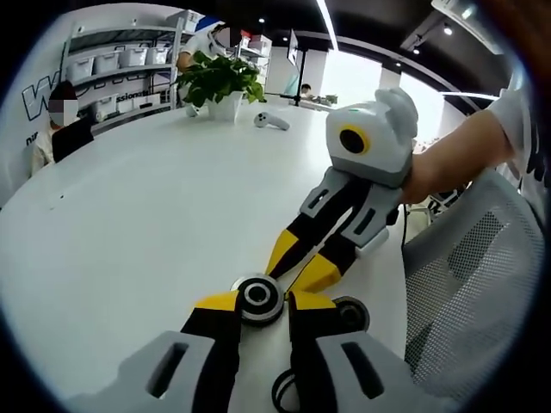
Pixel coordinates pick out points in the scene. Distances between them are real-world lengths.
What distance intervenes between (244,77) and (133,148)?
0.459 meters

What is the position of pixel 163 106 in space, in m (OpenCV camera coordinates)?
(-1.399, -1.318, 1.740)

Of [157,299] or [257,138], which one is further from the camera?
[257,138]

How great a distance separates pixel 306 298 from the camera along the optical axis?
0.094 meters

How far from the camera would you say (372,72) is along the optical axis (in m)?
3.376

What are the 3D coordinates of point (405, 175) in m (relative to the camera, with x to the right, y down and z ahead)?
(0.117, -0.030, 0.128)

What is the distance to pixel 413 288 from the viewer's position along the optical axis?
17.2 centimetres

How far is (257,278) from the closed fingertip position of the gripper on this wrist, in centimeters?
2.8

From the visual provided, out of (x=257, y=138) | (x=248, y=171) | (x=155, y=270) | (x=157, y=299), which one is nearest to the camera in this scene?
(x=157, y=299)

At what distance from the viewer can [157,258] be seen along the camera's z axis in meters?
0.154

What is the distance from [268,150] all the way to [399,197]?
0.345 m

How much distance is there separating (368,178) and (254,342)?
16.9 centimetres

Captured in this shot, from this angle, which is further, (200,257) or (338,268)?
(200,257)

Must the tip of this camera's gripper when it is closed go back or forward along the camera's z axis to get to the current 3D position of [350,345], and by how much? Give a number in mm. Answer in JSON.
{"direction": "back", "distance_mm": 64}

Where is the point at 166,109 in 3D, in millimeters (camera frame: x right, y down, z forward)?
(-1512, -1421, 1986)

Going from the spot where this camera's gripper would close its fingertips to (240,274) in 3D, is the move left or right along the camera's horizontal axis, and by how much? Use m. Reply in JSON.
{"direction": "left", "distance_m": 0.033}

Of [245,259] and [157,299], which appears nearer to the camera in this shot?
[157,299]

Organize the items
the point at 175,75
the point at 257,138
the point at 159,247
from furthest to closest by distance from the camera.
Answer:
the point at 175,75
the point at 257,138
the point at 159,247

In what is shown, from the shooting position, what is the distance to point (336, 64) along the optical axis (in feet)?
11.890

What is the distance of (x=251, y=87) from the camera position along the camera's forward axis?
570 millimetres

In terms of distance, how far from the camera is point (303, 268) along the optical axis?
13.6 cm

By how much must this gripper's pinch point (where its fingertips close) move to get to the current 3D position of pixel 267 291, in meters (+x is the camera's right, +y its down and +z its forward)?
(-0.008, 0.003, 0.013)

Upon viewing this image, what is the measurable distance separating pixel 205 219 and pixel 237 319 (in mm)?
154

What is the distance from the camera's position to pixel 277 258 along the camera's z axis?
155mm

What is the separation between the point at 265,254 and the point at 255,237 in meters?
0.026

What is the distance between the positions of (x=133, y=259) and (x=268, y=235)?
154 mm

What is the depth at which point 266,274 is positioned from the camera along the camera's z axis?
153 mm
